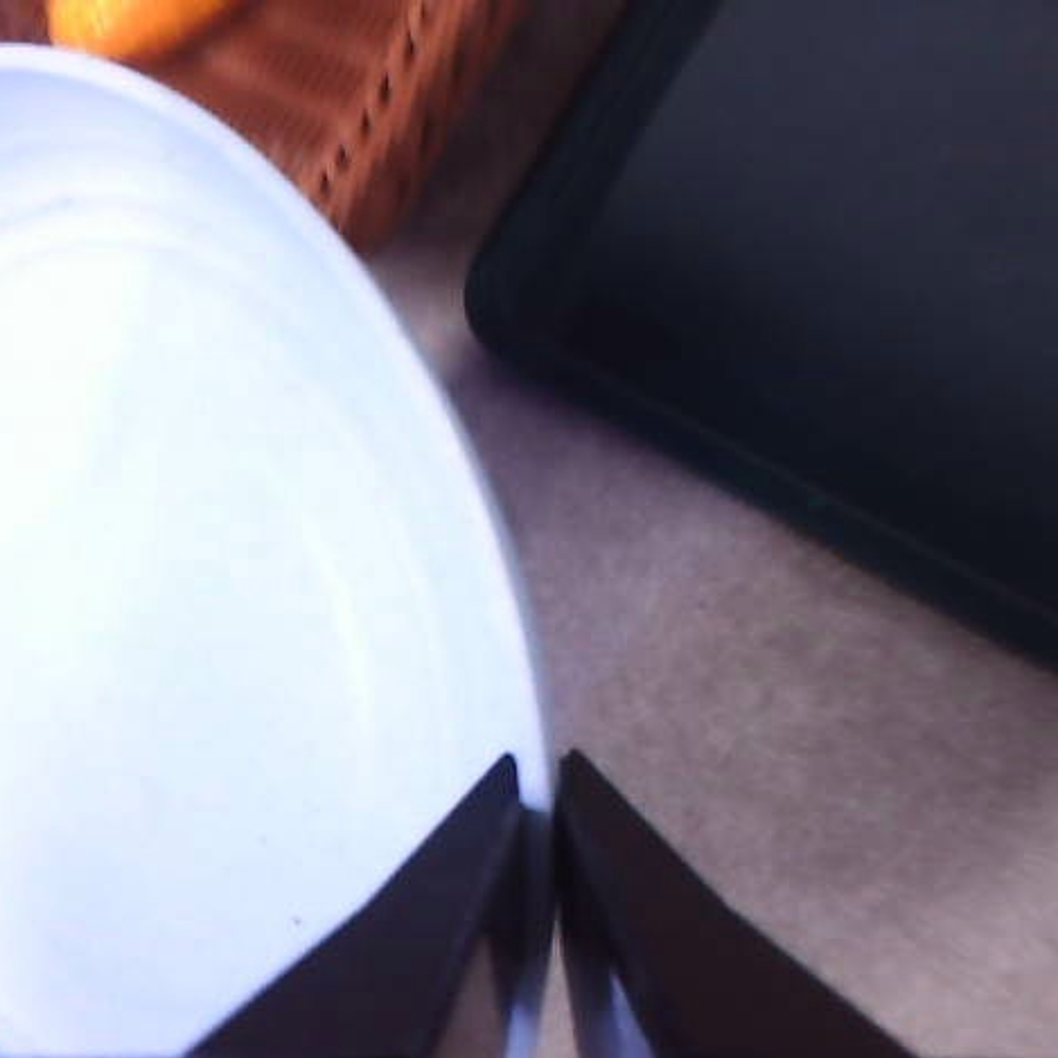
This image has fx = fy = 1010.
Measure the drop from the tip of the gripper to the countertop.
I'd estimate 14.7 centimeters.
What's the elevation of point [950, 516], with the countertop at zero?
Its height is 0.0 centimeters.
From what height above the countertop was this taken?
It's 26.4 centimeters up.
